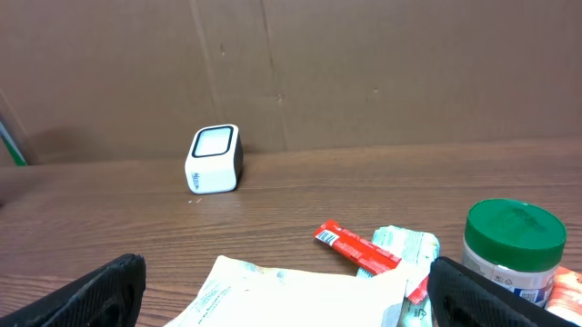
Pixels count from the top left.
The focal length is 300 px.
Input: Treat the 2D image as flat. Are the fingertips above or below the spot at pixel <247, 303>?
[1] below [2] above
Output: 2
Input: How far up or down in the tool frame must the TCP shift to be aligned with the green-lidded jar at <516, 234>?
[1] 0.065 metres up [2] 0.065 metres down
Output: 2
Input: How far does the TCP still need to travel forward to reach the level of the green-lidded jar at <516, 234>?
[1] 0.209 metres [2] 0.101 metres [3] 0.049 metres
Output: 2
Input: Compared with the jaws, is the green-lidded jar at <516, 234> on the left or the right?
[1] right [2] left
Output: 1
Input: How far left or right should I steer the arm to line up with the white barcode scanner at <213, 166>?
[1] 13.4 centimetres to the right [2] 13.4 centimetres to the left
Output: 2
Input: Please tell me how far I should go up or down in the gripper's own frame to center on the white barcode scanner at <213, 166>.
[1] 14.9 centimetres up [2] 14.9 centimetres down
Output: 2
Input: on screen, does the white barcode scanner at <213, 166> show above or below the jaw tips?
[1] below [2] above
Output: 2
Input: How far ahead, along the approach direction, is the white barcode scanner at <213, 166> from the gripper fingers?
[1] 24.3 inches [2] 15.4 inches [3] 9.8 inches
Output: 2
